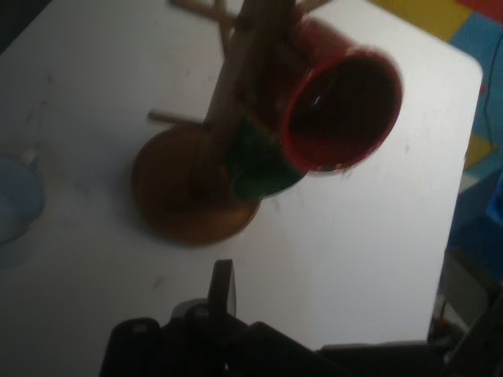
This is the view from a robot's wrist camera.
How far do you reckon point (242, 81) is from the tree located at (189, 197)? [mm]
212
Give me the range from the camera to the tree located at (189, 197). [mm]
536
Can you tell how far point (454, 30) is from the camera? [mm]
1048
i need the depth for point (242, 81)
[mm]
354
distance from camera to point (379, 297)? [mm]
564
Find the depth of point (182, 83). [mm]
607
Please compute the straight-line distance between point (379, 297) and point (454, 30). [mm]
737
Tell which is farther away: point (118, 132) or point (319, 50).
point (118, 132)
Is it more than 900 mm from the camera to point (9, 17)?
No
